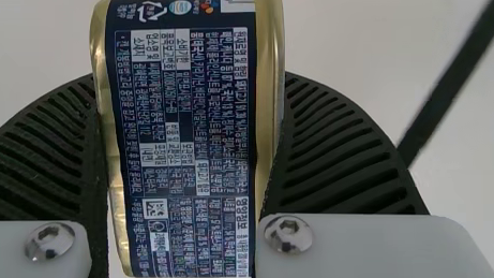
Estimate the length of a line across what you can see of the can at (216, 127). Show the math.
Physical size: about 4.4 cm
Edges: (101, 127), (280, 127)
Size in the image = 280 - 101 = 179 px
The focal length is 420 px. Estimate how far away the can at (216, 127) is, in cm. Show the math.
Depth = focal length * physical size / size in the image = 420 * 4.4 / 179 = 10.3 cm
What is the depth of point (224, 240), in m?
0.114
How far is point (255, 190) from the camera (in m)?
0.108
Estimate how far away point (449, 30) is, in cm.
29.7
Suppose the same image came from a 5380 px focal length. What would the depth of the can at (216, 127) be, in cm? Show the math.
Depth = focal length * physical size / size in the image = 5380 * 4.4 / 179 = 132.2 cm
